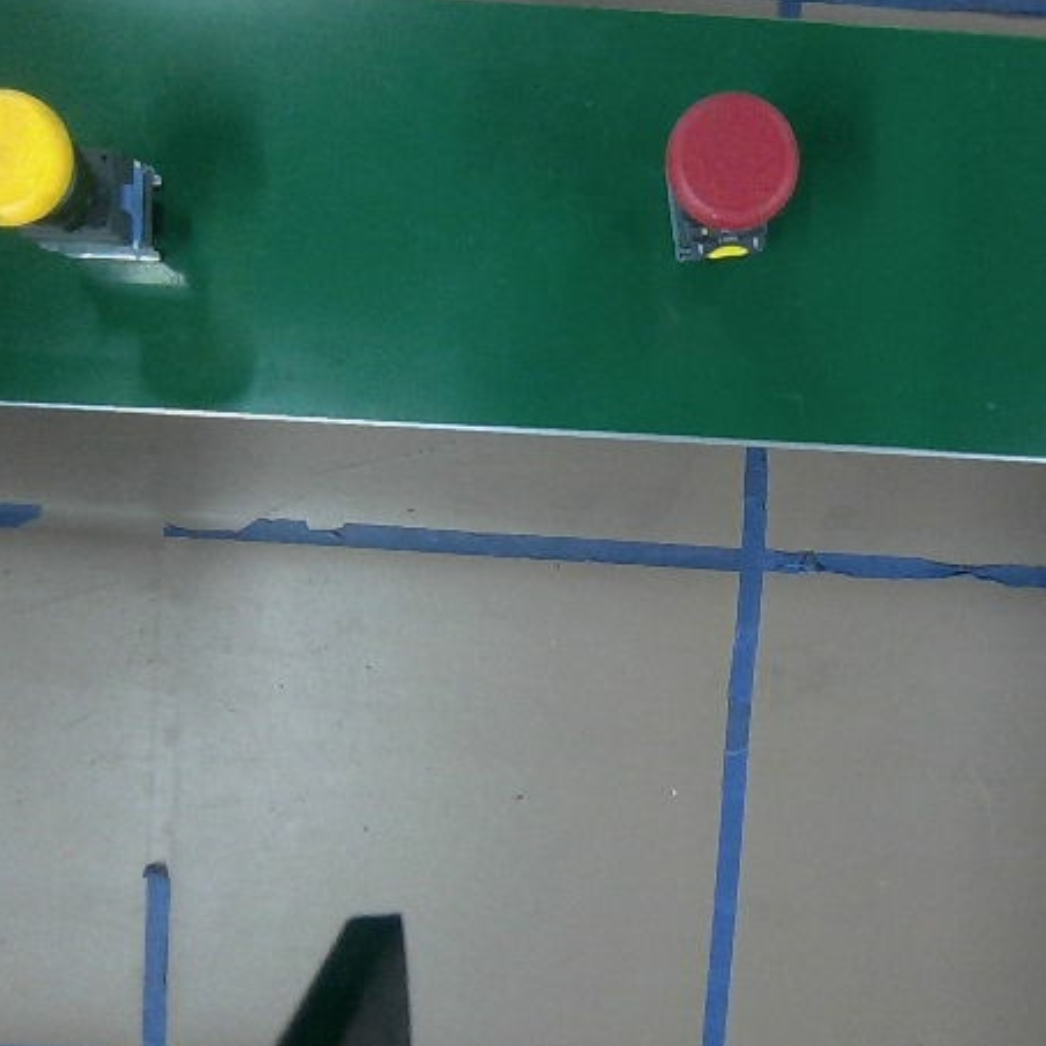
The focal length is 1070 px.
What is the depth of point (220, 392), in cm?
37.8
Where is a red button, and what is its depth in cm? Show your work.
Location: (729, 153)
Opposite edges: (732, 93), (732, 229)
Size in pixels = 229 - 93 = 136 px
True size ≈ 4.0 cm
Depth = focal length * true size / size in pixels = 1070 * 4.0 / 136 = 31.5 cm
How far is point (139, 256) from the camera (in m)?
0.369
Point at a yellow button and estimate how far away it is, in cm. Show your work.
Location: (3, 148)
Opposite edges: (3, 91), (3, 224)
Size in pixels = 224 - 91 = 133 px
True size ≈ 3.7 cm
Depth = focal length * true size / size in pixels = 1070 * 3.7 / 133 = 29.8 cm
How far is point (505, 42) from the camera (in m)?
0.376
